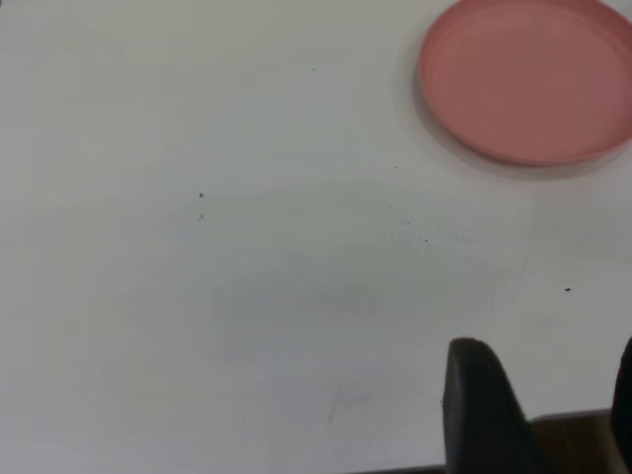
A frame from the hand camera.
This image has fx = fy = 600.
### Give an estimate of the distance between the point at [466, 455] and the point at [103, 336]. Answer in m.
About 0.405 metres.

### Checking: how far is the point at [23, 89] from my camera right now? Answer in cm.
About 55.6 centimetres.

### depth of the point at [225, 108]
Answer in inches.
About 21.0 inches.

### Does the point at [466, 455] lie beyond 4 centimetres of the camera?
Yes.

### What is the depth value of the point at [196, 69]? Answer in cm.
About 55.6 centimetres.

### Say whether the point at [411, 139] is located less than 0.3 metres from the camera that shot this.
No.

